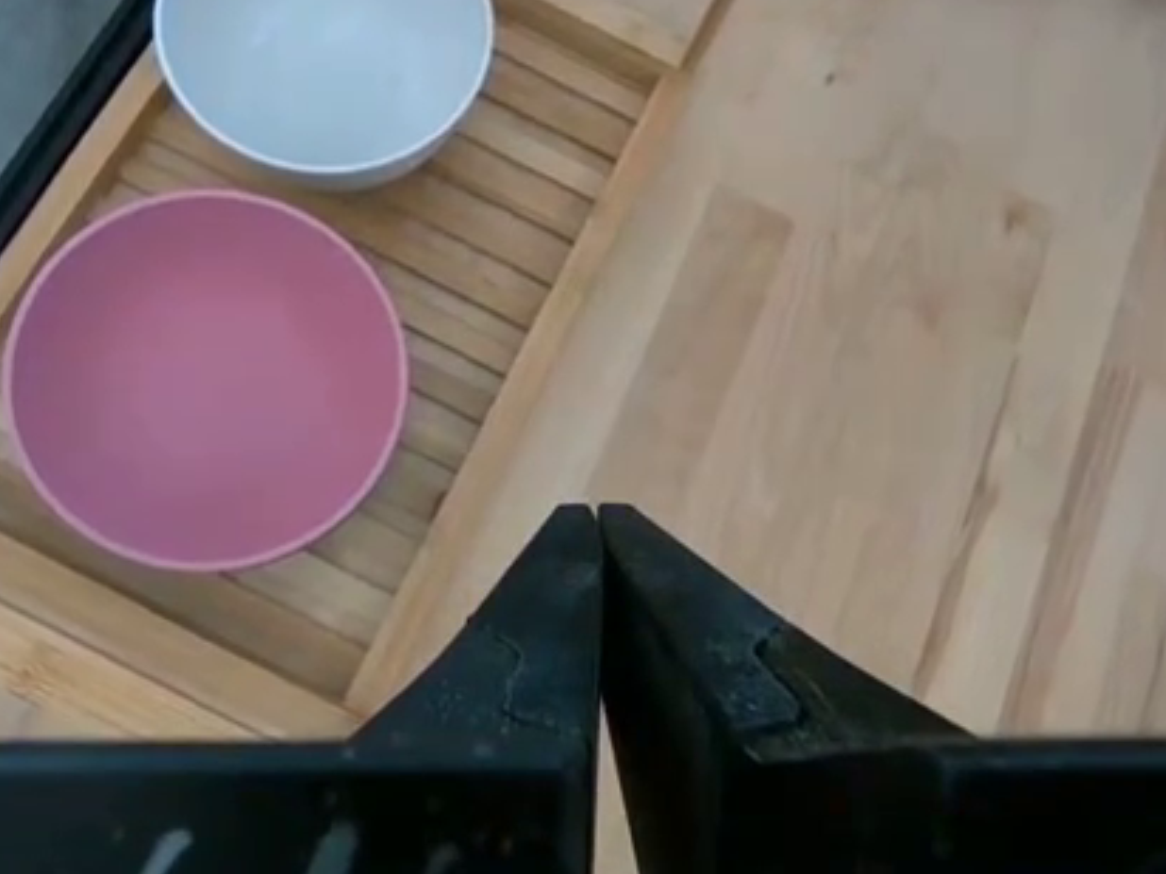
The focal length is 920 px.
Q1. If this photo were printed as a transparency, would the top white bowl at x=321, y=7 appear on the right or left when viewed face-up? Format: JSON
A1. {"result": "left"}

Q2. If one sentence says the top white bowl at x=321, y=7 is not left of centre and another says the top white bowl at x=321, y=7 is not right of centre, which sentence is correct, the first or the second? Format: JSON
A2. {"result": "the second"}

